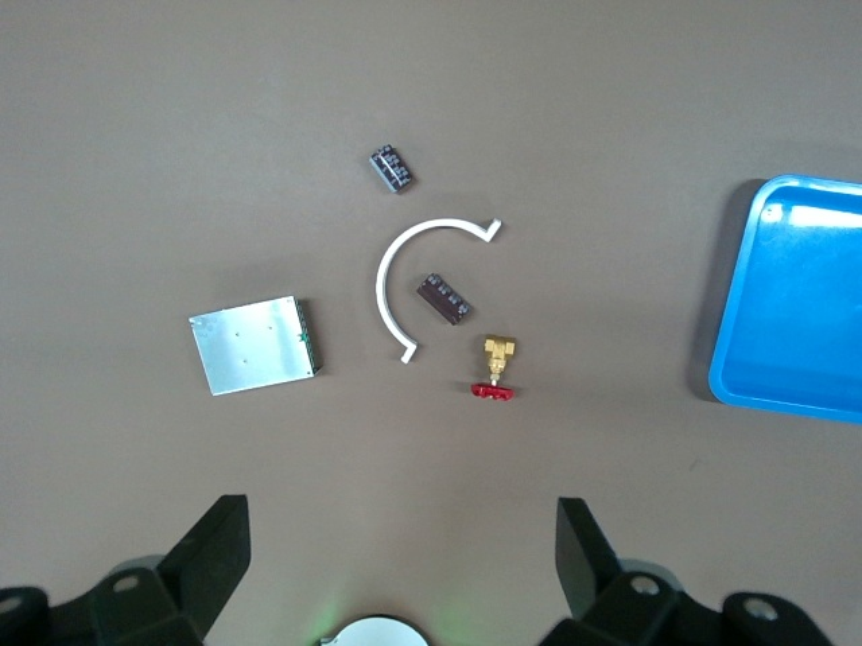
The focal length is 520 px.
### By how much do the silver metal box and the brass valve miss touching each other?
20.0 cm.

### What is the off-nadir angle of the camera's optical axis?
11°.

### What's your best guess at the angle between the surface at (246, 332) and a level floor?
1°.

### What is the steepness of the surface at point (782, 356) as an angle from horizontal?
1°.

